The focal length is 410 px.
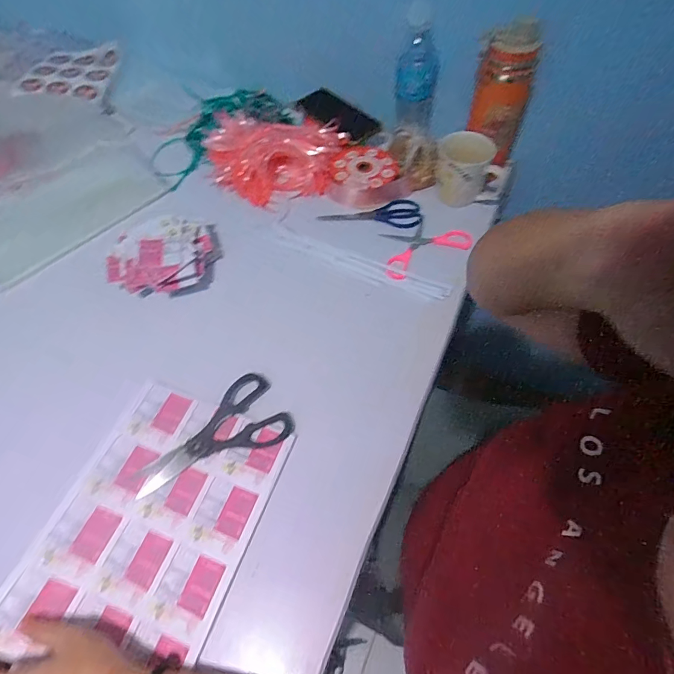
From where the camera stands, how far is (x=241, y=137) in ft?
2.44

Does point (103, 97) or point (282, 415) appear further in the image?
point (103, 97)

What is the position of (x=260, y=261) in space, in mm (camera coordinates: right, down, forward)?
(-123, -120, 664)

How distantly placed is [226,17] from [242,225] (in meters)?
0.37

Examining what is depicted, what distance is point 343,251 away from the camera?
65.7 cm

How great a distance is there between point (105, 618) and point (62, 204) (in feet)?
2.12

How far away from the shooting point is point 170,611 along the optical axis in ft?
1.38

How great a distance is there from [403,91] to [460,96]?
0.10 m

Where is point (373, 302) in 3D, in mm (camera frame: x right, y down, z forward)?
(56, -54, 640)

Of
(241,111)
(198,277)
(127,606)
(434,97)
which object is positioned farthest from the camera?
(241,111)

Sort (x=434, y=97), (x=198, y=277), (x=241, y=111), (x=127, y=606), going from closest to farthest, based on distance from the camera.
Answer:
(x=127, y=606)
(x=198, y=277)
(x=434, y=97)
(x=241, y=111)

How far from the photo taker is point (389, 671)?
994mm

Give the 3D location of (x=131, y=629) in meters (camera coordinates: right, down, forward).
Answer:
(-0.203, 0.290, 0.411)

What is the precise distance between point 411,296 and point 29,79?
98.6 cm

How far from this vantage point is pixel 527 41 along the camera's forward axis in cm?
52.4

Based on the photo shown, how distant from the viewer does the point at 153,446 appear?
50.1 cm

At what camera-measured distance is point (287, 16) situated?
646mm

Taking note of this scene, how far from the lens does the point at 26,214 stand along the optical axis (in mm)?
713

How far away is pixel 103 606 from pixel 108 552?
1.95 inches

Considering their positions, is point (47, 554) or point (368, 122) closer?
point (47, 554)

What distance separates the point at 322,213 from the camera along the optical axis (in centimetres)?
69.8

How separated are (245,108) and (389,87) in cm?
28.5

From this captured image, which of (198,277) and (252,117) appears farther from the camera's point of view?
(252,117)
